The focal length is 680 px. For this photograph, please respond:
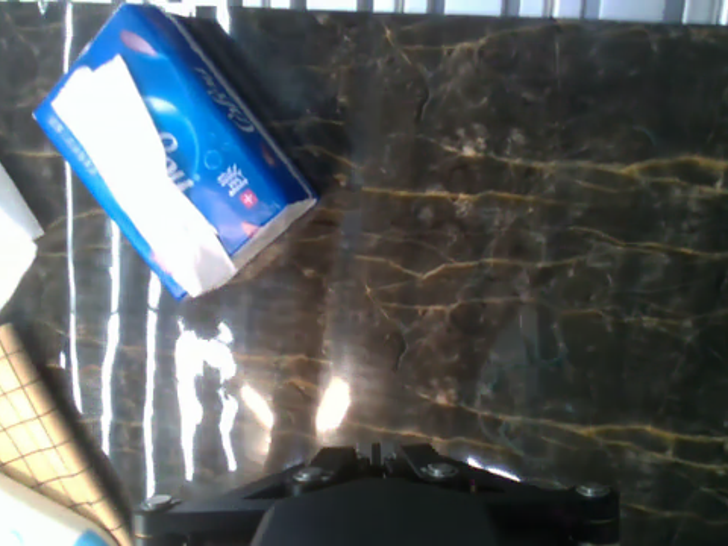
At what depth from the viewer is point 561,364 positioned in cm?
38.1

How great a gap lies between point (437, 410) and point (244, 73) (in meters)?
0.23

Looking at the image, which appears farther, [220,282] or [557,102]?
[220,282]

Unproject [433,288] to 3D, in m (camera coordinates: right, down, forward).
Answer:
(0.040, 0.009, 0.395)

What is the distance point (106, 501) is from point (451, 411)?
0.26 metres

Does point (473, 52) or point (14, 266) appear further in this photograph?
point (14, 266)

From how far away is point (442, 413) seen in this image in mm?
409

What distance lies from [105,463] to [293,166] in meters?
0.26

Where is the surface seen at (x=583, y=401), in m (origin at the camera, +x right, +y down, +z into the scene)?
(0.123, 0.072, 0.381)

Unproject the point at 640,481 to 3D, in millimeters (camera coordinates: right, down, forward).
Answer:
(154, 116, 379)

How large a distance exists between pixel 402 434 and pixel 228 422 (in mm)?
119

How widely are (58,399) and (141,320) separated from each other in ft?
0.32

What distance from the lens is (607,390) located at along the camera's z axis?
1.231ft

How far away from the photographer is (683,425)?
36.6 centimetres

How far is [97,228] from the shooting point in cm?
46.0

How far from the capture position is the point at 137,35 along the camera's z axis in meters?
0.37

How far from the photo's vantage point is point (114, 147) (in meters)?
0.39

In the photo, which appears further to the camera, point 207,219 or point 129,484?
point 129,484

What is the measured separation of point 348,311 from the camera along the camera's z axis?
415 mm

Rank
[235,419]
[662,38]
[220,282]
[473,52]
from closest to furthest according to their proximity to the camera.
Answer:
[662,38] < [473,52] < [220,282] < [235,419]

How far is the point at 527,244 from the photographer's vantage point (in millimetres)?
374

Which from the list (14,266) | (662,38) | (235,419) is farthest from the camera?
(14,266)

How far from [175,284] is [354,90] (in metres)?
0.15
